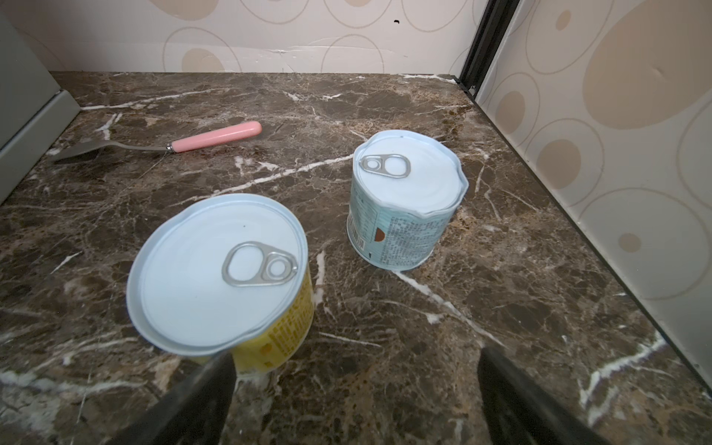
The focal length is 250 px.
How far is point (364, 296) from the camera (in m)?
0.174
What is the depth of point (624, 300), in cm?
18.9
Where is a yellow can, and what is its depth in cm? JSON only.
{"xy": [204, 277], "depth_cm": 11.0}
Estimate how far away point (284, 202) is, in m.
0.216
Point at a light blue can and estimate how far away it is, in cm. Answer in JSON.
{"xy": [404, 200], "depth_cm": 14.6}
